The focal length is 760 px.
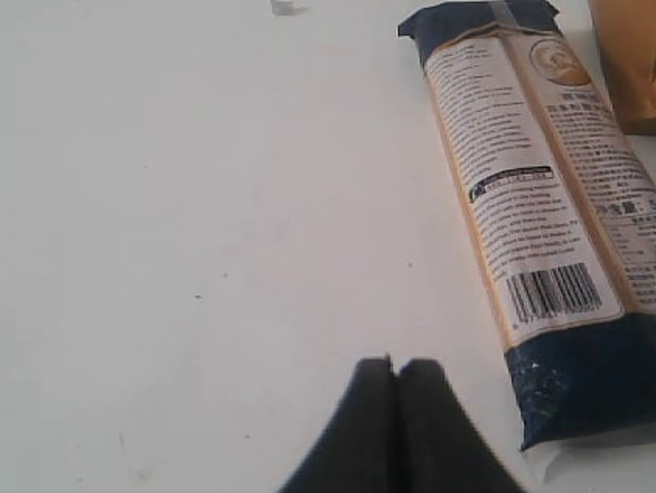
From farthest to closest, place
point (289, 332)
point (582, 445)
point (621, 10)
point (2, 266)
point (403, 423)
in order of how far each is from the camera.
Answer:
point (621, 10) > point (2, 266) > point (289, 332) > point (582, 445) > point (403, 423)

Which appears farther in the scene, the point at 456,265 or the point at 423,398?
the point at 456,265

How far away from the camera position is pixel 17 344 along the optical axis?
0.32m

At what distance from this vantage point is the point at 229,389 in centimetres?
29.2

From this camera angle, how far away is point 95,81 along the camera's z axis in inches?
18.33

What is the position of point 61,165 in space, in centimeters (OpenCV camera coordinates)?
(-13.6, -4.2, 40.4)

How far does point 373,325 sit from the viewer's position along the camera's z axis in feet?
1.01

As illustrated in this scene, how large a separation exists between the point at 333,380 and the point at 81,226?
15.1 cm

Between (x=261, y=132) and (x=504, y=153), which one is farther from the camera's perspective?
(x=261, y=132)

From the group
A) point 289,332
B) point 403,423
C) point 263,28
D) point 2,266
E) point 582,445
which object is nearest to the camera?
point 403,423

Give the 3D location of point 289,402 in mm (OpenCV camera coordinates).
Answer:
(-14, 57, 285)

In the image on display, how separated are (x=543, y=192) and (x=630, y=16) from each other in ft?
0.44

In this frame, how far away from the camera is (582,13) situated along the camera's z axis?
495 millimetres

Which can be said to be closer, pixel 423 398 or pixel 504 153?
pixel 423 398

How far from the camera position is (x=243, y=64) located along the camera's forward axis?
18.58 inches

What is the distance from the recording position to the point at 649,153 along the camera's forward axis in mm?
378

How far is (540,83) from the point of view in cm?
37.3

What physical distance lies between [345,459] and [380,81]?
15.01 inches

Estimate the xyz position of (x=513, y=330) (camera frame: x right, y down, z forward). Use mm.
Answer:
(68, 31, 279)

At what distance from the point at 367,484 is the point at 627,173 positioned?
27.7 centimetres

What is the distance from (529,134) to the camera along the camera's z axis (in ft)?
1.13

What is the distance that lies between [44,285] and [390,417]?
10.83 inches

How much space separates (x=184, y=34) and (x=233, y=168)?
0.505 ft
